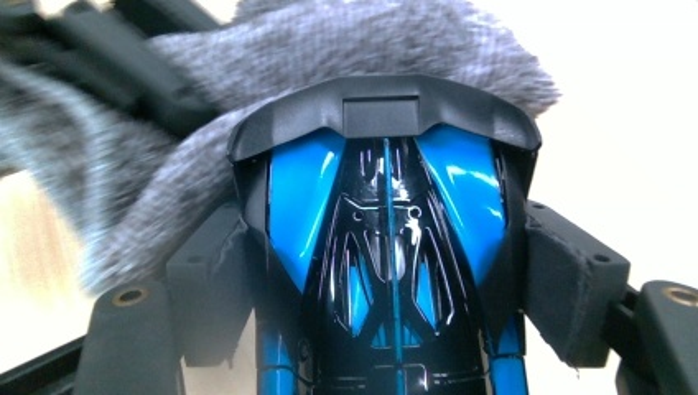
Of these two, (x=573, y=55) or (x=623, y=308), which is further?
(x=573, y=55)

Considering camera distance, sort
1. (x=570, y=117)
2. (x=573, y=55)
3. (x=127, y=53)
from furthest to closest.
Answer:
(x=573, y=55)
(x=570, y=117)
(x=127, y=53)

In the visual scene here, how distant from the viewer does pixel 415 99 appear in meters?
0.074

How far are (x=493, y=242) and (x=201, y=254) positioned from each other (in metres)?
0.057

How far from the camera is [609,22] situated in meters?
0.266

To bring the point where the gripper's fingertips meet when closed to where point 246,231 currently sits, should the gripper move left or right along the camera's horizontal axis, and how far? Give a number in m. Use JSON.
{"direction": "left", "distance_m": 0.031}

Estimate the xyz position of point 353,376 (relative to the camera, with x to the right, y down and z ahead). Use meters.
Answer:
(0.001, 0.039, 0.077)

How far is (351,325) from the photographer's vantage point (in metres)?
0.076

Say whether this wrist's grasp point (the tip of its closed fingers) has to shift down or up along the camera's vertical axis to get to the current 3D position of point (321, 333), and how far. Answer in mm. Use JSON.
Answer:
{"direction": "down", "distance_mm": 23}

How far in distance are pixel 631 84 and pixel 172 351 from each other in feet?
0.965

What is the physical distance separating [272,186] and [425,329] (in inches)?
1.75

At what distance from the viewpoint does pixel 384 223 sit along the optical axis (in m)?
0.076

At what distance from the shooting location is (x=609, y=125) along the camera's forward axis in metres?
0.215

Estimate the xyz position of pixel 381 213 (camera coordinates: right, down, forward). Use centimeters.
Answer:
(0.7, 0.3, 7.7)

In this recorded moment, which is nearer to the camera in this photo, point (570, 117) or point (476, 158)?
point (476, 158)

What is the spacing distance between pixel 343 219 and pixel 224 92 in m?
0.049

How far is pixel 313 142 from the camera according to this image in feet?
0.250

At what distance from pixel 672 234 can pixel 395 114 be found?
189mm

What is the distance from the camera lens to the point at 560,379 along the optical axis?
0.484 ft

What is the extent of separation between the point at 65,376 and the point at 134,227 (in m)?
0.048

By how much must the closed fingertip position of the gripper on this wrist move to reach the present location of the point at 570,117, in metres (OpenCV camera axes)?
(0.128, -0.055, 0.107)

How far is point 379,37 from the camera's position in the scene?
95 millimetres

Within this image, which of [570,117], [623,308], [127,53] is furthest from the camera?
[570,117]

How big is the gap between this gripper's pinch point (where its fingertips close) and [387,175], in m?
0.037

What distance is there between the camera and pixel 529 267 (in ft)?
0.257

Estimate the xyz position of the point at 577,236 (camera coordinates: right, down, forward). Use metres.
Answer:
(0.046, 0.008, 0.072)

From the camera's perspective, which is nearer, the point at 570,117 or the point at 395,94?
the point at 395,94
